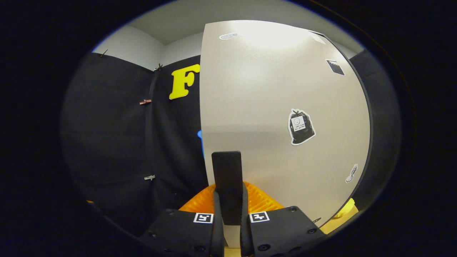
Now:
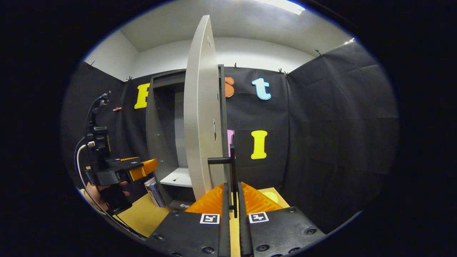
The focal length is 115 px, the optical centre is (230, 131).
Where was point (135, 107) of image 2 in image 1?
[170, 97]
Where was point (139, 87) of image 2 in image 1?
[174, 73]
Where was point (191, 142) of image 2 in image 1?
moved
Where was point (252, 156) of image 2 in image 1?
hidden
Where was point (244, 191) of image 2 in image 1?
on the gripper
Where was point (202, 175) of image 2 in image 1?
moved
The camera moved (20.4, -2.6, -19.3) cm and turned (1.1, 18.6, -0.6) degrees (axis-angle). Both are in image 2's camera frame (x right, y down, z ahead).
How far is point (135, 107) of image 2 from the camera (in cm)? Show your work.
In image 1: (170, 97)
Lens distortion: too large to triangulate
Depth by eye: about 74.8 cm
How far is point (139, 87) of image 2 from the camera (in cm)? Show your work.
In image 1: (174, 73)
Lens distortion: too large to triangulate
Depth by eye: about 74.7 cm
